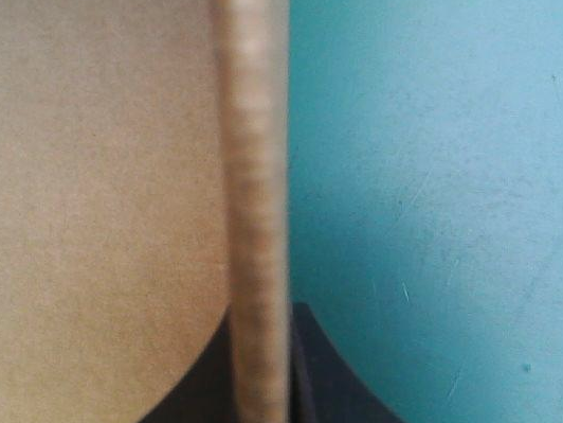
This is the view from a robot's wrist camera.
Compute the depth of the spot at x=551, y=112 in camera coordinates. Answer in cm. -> 32.0 centimetres.
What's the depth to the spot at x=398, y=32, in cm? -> 35.7 centimetres.
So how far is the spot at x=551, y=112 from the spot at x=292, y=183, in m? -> 0.163 metres.
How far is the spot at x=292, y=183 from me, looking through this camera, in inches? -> 14.1 inches.
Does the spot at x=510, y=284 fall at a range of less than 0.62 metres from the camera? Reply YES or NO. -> YES.
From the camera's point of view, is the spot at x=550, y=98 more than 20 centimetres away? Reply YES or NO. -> YES.
